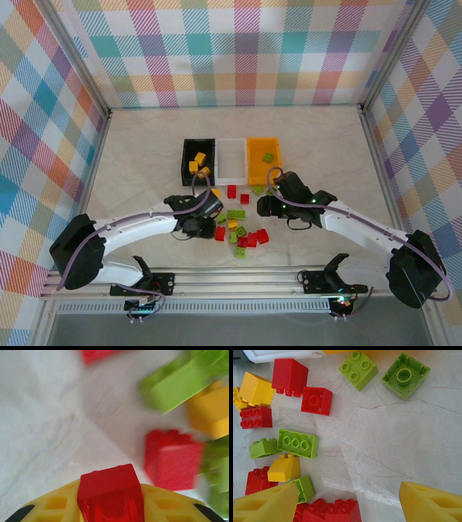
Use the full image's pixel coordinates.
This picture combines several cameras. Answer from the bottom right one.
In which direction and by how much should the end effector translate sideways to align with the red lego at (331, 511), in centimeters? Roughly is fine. 2 to the left
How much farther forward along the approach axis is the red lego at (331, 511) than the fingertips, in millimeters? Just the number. 40
